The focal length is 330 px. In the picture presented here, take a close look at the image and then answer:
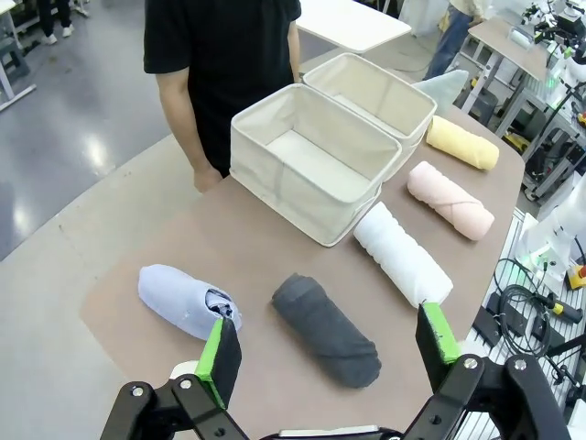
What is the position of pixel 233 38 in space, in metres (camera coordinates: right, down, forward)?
(-0.123, -0.401, 0.638)

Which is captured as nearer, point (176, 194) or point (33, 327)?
point (33, 327)

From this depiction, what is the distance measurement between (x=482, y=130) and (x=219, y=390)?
1.141m

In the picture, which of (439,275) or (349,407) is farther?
(439,275)

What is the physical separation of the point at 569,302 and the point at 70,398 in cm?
195.9

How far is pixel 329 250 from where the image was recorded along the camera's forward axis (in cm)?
63.4

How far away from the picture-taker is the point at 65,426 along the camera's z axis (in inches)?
38.85

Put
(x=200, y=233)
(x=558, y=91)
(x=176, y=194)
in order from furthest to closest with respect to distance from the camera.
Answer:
(x=558, y=91) > (x=176, y=194) > (x=200, y=233)

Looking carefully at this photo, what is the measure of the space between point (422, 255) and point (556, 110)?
1.902 m

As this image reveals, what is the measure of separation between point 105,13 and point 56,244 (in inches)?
124.75

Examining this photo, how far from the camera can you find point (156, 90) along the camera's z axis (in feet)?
7.190

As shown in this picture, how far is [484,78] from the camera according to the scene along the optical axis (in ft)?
6.149

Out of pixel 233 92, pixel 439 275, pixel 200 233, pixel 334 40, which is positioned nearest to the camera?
pixel 439 275

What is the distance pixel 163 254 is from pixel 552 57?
3659mm

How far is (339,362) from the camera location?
0.464m

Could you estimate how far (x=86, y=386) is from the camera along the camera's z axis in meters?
1.111

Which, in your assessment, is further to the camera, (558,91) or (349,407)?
(558,91)

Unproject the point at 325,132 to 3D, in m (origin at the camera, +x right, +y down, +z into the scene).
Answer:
(0.079, -0.208, 0.736)

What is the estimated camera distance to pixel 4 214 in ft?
4.844

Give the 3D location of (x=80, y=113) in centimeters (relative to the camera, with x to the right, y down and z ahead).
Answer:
(-153.8, -80.7, 198.9)

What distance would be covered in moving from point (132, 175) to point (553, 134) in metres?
3.243

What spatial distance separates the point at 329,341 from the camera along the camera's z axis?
1.551 ft

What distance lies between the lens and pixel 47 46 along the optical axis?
2.503 m
